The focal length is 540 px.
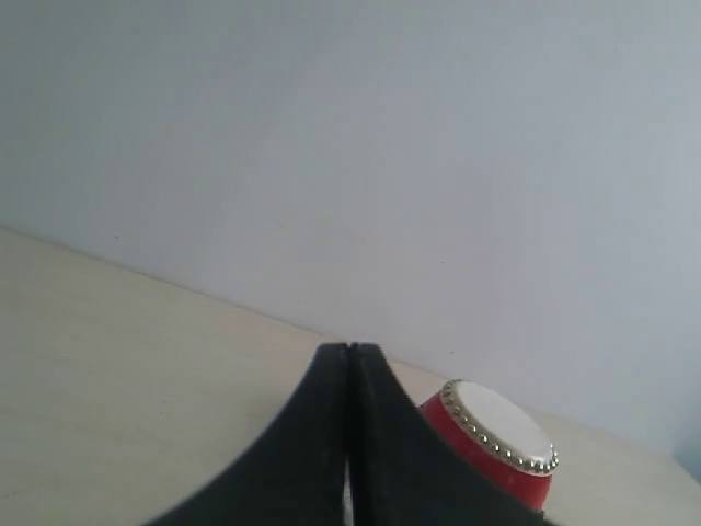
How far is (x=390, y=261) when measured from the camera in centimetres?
72.0

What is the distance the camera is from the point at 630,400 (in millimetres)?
935

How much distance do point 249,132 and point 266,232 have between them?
12.7cm

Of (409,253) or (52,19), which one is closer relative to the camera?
(52,19)

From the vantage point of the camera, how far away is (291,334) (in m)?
0.716

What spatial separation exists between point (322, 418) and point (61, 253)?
2.070ft

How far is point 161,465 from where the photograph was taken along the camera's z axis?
1.350ft

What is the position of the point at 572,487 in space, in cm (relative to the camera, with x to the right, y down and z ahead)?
(29.0, 32.2, 70.5)

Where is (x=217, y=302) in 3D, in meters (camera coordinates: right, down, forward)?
(-0.169, 0.083, 0.698)

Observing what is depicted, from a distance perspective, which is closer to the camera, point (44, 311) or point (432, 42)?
point (44, 311)

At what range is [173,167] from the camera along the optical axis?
0.609 m

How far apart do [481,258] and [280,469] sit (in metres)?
0.704

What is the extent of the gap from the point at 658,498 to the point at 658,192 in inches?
17.77

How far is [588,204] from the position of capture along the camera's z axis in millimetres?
745

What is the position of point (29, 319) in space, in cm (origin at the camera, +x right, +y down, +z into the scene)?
(-28.8, 7.3, 49.2)

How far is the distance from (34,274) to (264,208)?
251mm

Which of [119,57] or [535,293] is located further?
[535,293]

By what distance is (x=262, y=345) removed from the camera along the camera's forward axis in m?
0.650

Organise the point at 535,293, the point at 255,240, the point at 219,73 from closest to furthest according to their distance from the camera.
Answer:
the point at 219,73 < the point at 255,240 < the point at 535,293

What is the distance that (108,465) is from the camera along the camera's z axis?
1.272ft

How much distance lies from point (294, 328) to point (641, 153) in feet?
1.713

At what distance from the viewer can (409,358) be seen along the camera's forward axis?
2.611ft

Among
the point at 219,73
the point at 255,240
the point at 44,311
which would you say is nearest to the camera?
the point at 44,311
